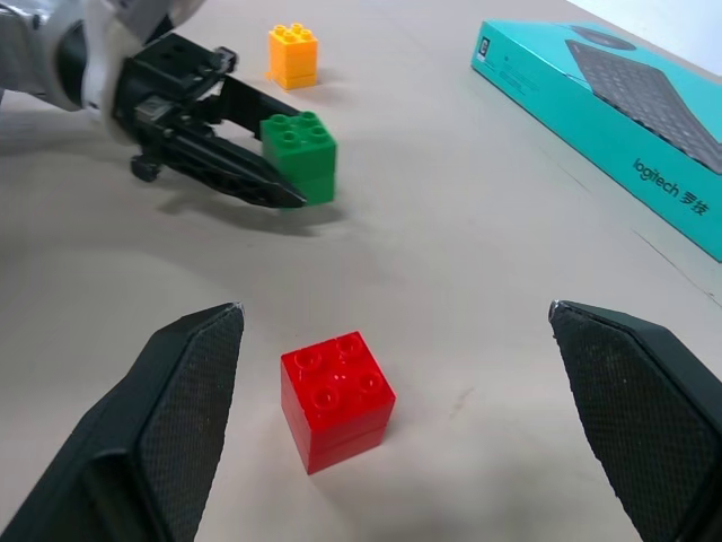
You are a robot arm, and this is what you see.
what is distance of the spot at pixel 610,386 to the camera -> 7.8 centimeters
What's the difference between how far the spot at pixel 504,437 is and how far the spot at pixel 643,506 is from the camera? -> 10.5 centimeters
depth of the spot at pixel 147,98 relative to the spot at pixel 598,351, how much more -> 12.2 centimeters
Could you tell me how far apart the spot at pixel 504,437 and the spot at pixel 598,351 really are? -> 10.5 centimeters
